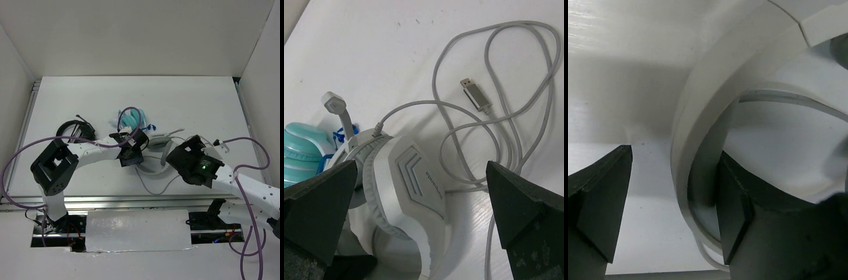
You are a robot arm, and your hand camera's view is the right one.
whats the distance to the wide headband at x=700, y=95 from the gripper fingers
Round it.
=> Approximately 0.06 meters.
